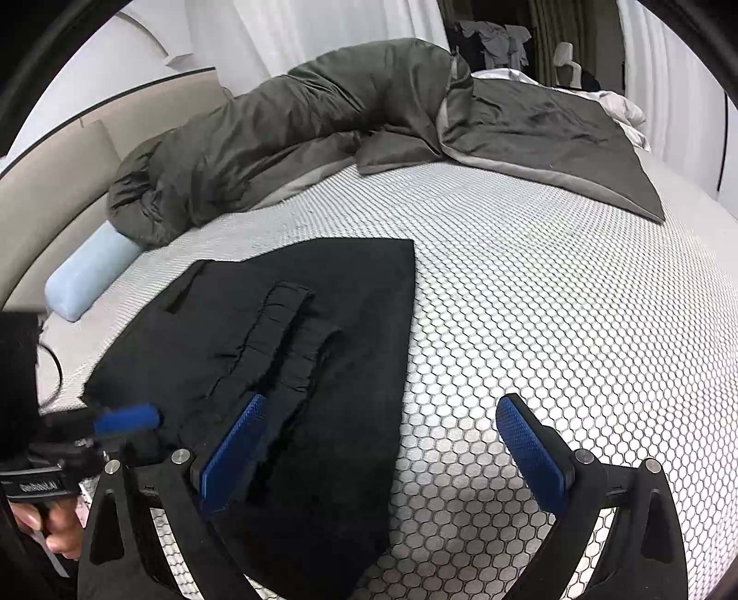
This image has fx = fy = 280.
Which of these is closer to the viewer: the rumpled grey duvet at (323, 114) or the surface at (327, 348)? Tell me briefly. It may not be in the frame, in which case answer not visible.
The surface at (327, 348) is nearer the lens.
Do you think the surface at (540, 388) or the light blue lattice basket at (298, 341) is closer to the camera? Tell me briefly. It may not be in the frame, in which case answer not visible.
not visible
